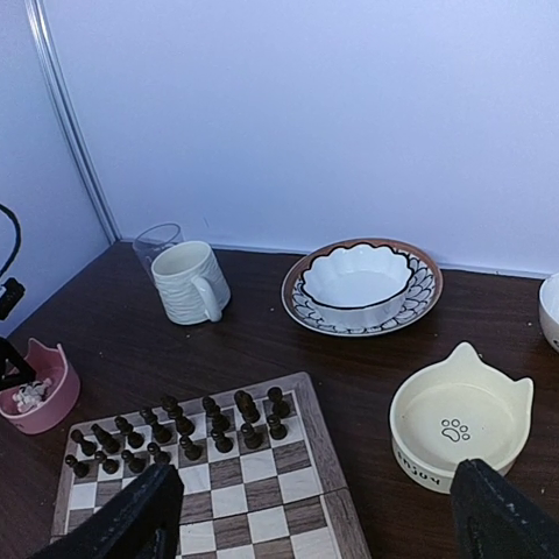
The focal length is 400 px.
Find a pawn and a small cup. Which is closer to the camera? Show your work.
Pawn: at (80, 468), depth ≈ 32.0 cm
Small cup: at (190, 280), depth ≈ 50.6 cm
Comparison: 32.0 < 50.6
Closer: pawn
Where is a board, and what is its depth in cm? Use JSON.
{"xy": [275, 500], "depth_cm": 29.1}
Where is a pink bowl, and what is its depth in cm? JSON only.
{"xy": [50, 363], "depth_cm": 48.0}
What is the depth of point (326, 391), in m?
0.414
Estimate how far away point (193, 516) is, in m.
0.283
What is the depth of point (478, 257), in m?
0.555
